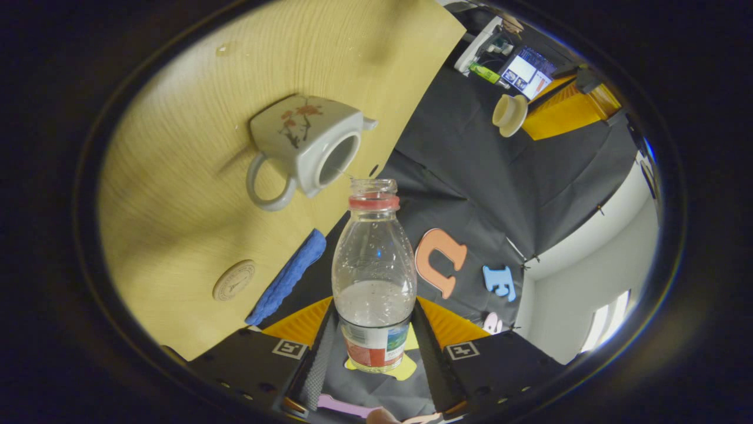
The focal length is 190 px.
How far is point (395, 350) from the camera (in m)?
0.12
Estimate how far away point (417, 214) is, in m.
0.84
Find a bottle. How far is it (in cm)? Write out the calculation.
Location: (375, 284)
Edge pixels: (332, 276), (416, 276)
Apparent size = 416 − 332 = 84 px
Physical size ≈ 5.1 cm
Distance from the camera = focal length × physical size / apparent size = 190 × 5.1 / 84 = 11.5 cm
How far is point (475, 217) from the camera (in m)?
0.96
